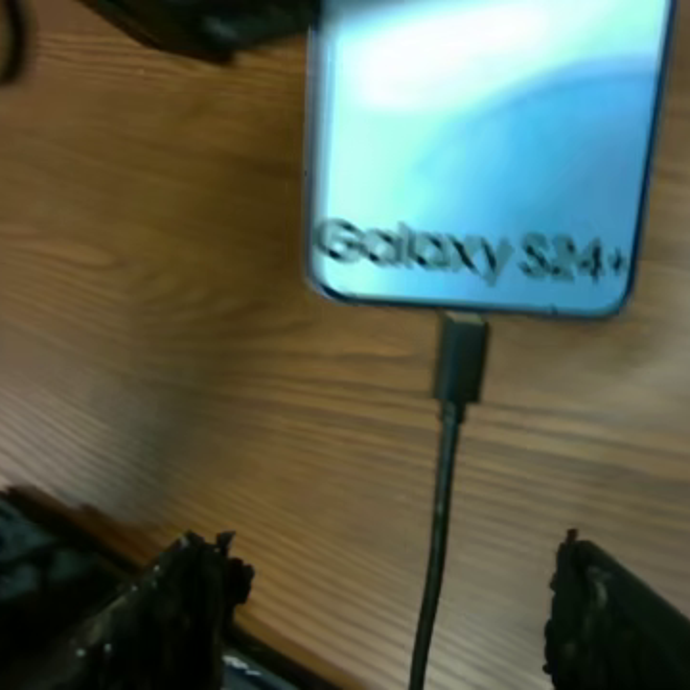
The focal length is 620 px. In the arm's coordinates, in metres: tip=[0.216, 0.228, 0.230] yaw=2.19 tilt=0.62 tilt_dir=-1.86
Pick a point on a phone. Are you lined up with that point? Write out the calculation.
Phone: pixel (483, 112)
Spot straight below the gripper: (591, 434)
Offset right in the image ≈ 0.004 m
Offset up in the image ≈ 0.086 m
Image right, in the arm's axes = (cos(yaw), sin(yaw)) = (cos(2.19), sin(2.19)) = (-0.580, 0.814)
Image up, in the arm's axes = (-sin(yaw), cos(yaw)) = (-0.814, -0.580)
Move = offset right · image right + offset up · image up = 0.004 · (-0.580, 0.814) + 0.086 · (-0.814, -0.580) = (-0.072, -0.047) m
New position = tip + move = (0.216, 0.228) + (-0.072, -0.047) = (0.144, 0.181) m
Distance to move = √((-0.072)² + (-0.047)²) = 0.086 m
Lined up (within 0.02 m)? 0.086 ≥ 0.02, so no
